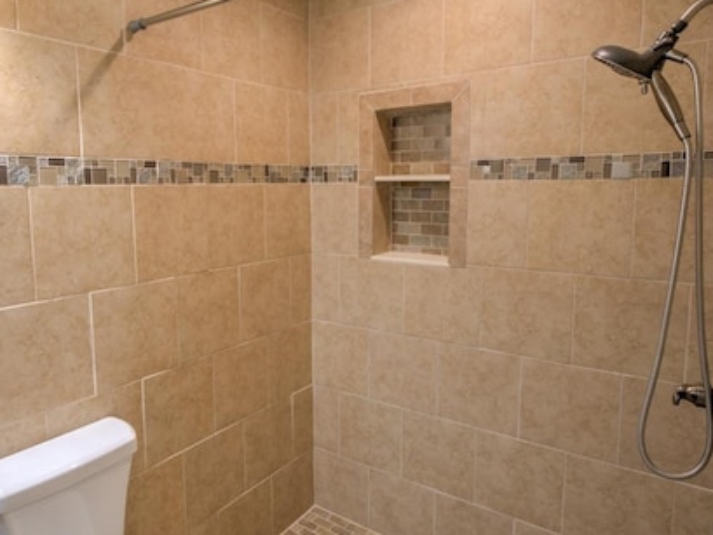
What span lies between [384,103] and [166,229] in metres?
1.05

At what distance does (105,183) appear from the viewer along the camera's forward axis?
5.11ft

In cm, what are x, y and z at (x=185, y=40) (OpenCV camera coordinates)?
(-61, -80, 179)

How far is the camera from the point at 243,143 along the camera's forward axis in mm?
2069

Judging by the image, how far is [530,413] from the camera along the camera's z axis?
6.78 feet

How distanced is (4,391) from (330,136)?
1.61 m

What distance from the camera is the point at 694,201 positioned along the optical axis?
5.62 ft

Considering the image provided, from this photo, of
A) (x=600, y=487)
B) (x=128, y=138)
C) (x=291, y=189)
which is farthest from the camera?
(x=291, y=189)

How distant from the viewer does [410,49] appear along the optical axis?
2.14 meters

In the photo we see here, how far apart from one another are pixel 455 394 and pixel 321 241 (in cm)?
88

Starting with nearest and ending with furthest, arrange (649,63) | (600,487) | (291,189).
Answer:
1. (649,63)
2. (600,487)
3. (291,189)

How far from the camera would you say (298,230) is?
7.91 feet

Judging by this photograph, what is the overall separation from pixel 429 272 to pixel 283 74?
1052mm

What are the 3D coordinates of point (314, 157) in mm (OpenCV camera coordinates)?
(-201, -509, 2427)

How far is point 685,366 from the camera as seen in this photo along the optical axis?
1.80 meters

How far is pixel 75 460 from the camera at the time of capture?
4.53ft

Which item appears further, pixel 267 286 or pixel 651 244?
pixel 267 286

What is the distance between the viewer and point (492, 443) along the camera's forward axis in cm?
216

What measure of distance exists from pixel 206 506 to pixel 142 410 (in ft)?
1.79

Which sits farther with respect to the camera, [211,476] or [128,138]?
[211,476]

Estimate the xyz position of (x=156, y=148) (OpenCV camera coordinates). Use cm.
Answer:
(-68, -40, 171)

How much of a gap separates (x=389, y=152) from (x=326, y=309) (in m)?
0.78
